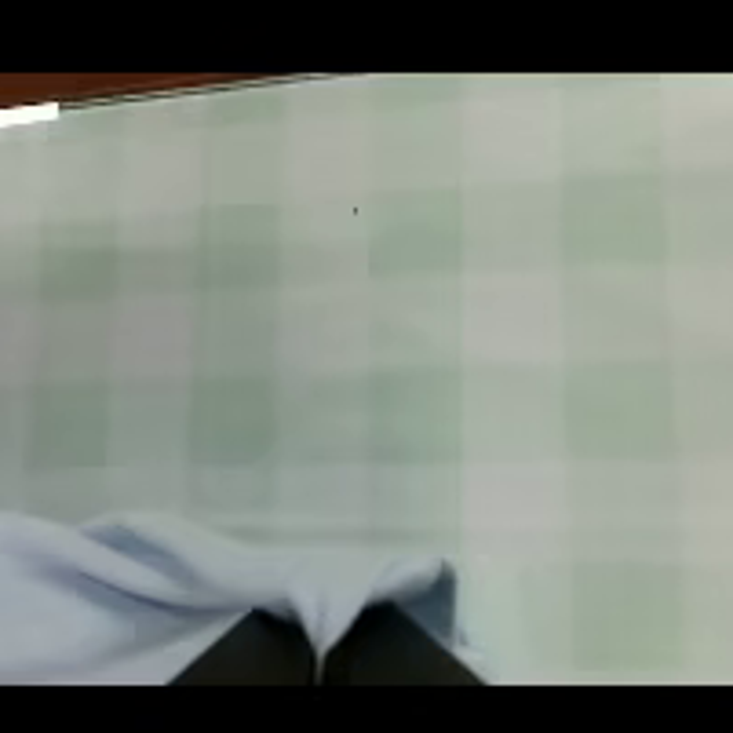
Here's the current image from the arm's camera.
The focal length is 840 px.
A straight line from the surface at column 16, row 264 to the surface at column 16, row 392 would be 6.1 cm long.
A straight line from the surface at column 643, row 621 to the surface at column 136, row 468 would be 21.1 cm long.
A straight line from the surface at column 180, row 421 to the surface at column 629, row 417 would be 18.1 cm long.
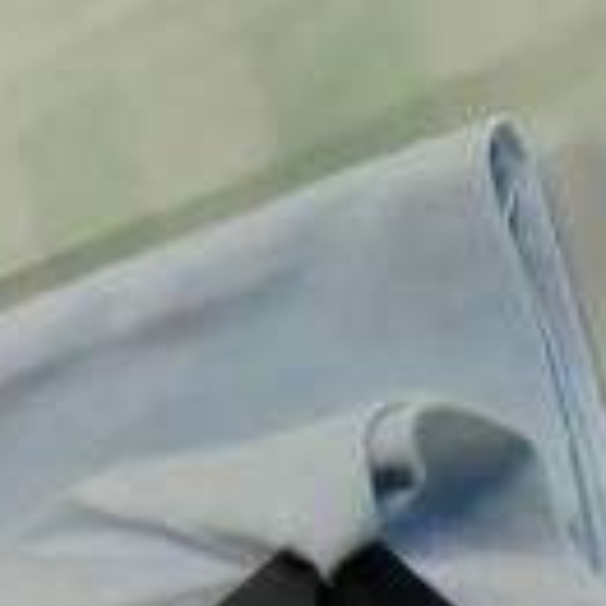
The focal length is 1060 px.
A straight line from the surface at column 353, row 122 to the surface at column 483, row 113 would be 2.9 cm long.
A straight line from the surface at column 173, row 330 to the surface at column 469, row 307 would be 6.8 cm long.
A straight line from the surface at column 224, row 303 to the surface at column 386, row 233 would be 4.0 cm long.
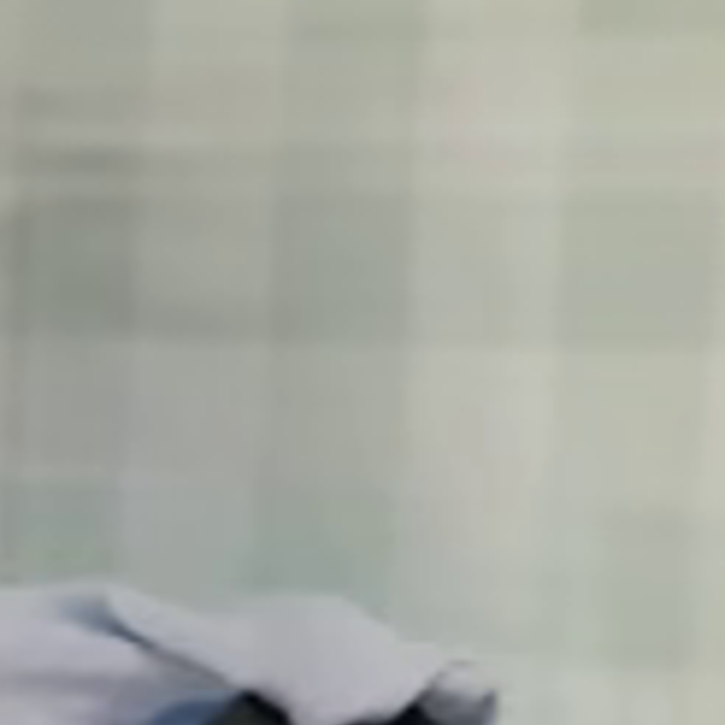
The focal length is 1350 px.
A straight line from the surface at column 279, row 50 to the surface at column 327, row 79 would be 1.6 cm long.
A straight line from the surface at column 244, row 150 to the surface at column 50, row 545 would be 12.6 cm long.
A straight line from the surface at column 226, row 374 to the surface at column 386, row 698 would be 21.3 cm long.
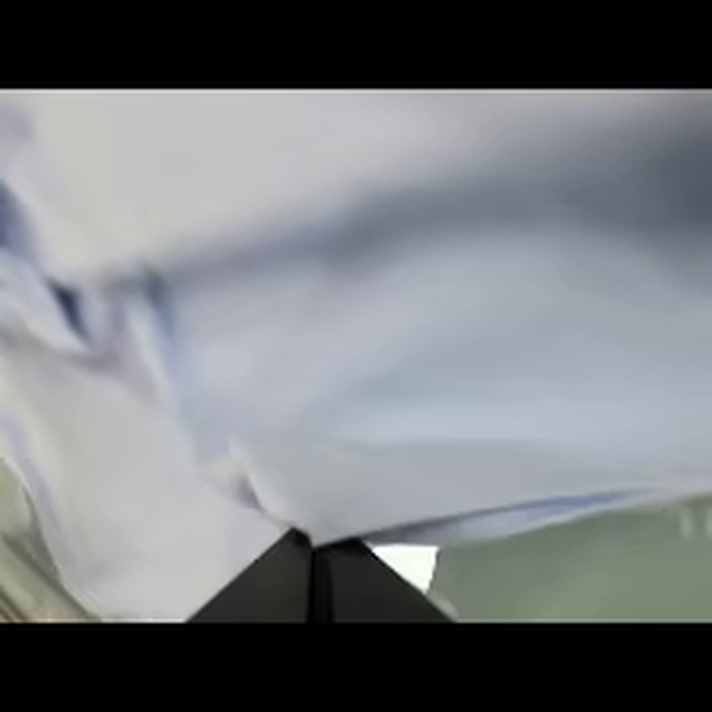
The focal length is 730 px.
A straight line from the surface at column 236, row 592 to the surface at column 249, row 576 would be 1.0 cm long.
